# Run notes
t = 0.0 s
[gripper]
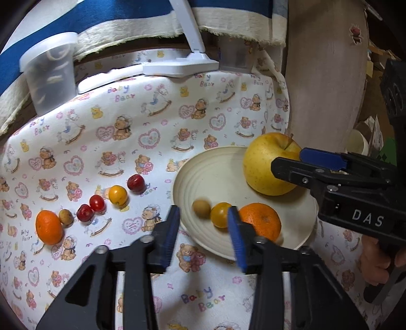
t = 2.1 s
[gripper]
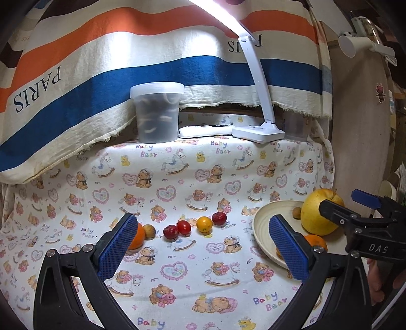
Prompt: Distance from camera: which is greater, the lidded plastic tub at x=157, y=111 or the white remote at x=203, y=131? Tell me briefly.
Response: The white remote is the more distant one.

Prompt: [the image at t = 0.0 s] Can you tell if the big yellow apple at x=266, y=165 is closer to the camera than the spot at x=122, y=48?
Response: yes

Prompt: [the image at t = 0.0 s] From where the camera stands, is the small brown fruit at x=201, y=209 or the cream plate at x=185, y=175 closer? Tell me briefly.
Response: I'd say the small brown fruit.

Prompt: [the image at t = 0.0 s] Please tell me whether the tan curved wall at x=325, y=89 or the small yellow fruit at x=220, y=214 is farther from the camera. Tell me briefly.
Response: It would be the tan curved wall.

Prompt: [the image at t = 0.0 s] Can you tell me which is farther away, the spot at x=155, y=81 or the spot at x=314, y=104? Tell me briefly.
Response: The spot at x=314, y=104 is the more distant one.

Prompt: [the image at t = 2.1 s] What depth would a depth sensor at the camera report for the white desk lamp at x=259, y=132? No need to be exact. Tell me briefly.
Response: About 0.28 m.

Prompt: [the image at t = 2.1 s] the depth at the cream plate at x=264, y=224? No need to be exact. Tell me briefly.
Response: 0.26 m.

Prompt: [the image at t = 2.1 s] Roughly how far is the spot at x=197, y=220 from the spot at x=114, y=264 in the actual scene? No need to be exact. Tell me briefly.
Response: Just about 0.20 m.

